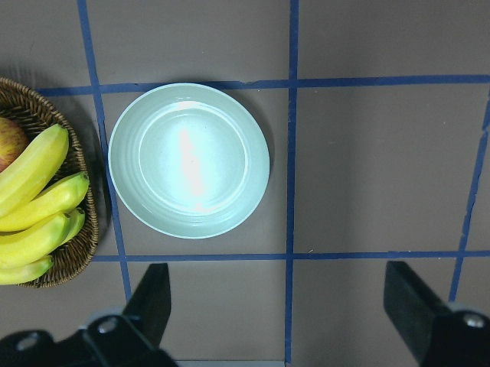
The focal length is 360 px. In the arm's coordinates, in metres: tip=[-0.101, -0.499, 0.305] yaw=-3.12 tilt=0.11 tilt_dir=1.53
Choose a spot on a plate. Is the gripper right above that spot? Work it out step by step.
Plate: at (189, 162)
Where the gripper would land: (266, 137)
Error right in the picture ~ -0.099 m
Error up in the picture ~ -0.029 m
Picture right, in the arm's axes = (cos(yaw), sin(yaw)) = (cos(-3.12), sin(-3.12)) = (-1.000, -0.022)
Picture up, in the arm's axes = (-sin(yaw), cos(yaw)) = (0.022, -1.000)
Move = error right * picture right + error up * picture up = -0.099 * (-1.000, -0.022) + (-0.029) * (0.022, -1.000) = (0.098, 0.031) m
New position = tip + move = (-0.101, -0.499) + (0.098, 0.031) = (-0.003, -0.468) m
Length of the move = sqrt(0.098**2 + 0.031**2) = 0.103 m
Lined up (within 0.02 m)? 0.103 >= 0.02, so no
